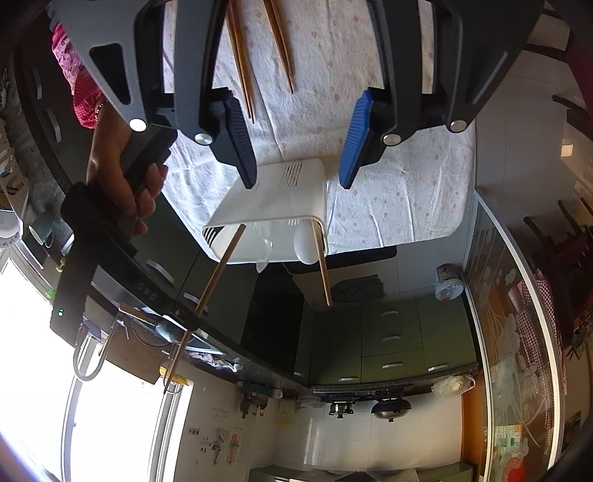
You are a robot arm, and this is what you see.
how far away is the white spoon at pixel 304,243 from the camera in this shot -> 26.6 cm.
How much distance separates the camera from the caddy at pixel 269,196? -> 27.2 cm.
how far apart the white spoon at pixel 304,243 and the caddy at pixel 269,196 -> 7.2 cm.
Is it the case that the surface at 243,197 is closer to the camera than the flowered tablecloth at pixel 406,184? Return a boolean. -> True
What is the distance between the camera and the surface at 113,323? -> 72.5 cm.
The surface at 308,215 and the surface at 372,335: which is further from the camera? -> The surface at 372,335.
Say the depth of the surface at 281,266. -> 154.5 cm.
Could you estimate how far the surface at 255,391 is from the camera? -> 146.8 cm.
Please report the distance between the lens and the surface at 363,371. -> 141.6 cm.
